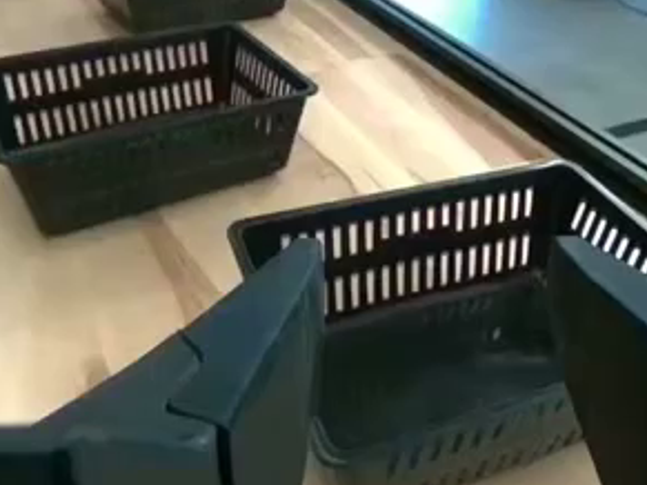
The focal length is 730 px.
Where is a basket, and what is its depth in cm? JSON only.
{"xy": [443, 399], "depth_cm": 27.0}
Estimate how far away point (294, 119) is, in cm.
38.1
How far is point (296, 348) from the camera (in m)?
0.086
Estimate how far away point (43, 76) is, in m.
0.394
